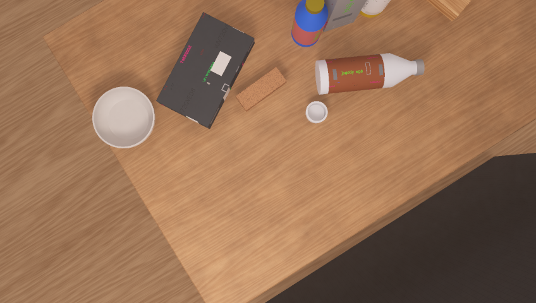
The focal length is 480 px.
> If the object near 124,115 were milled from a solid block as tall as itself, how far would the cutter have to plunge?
1.3 in
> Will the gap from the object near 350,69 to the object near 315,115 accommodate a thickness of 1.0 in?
No
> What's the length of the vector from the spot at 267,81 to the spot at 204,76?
4.7 in
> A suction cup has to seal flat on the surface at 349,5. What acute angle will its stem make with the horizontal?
0 deg
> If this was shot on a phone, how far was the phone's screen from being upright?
87 deg
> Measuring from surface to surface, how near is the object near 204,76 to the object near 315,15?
2.9 in
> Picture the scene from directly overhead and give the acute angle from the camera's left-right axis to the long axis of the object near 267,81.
36 deg
